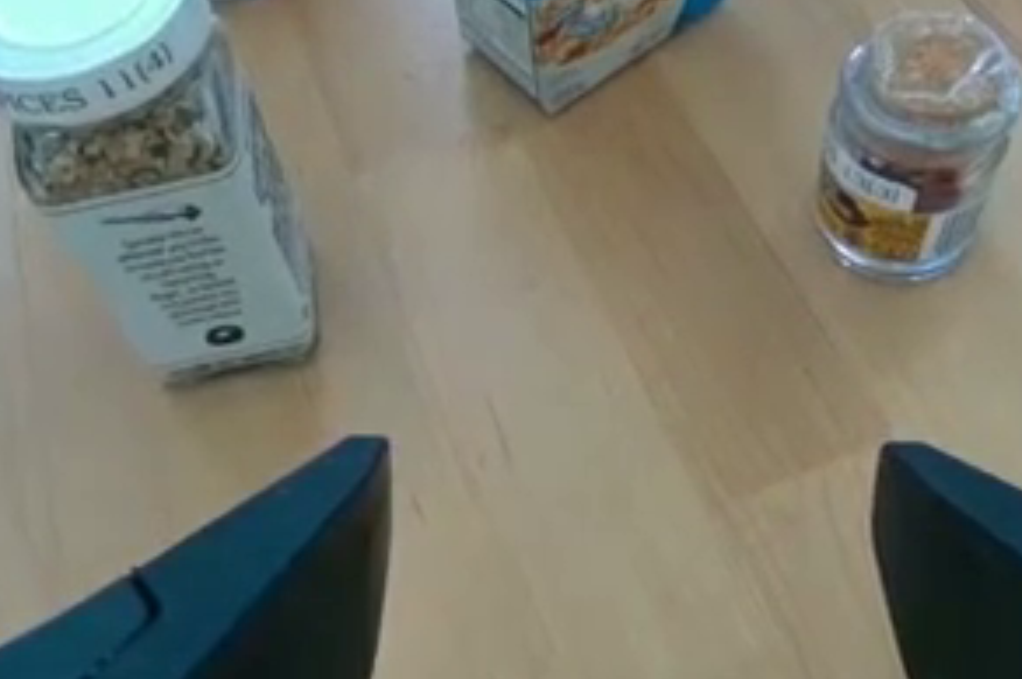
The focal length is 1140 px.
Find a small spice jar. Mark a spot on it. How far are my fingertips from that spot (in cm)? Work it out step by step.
Where the fingertips would meet: at (629, 489), depth: about 11.0 cm
Small spice jar: at (922, 117), depth: about 24.5 cm
Forward = object depth - fingertip depth = 24.5 - 11.0 = 13.5 cm
Right of the fingertips: about 7.6 cm
Down from the fingertips: about -5.7 cm
Straight-line distance = sqrt(forward^2 + right^2 + down^2) = sqrt(13.5^2 + 7.6^2 + (-5.7)^2) = 16.5 cm
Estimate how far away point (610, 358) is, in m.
0.278
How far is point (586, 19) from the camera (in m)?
0.308
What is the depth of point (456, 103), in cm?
33.3
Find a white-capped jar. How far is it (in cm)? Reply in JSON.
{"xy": [89, 40], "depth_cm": 19.9}
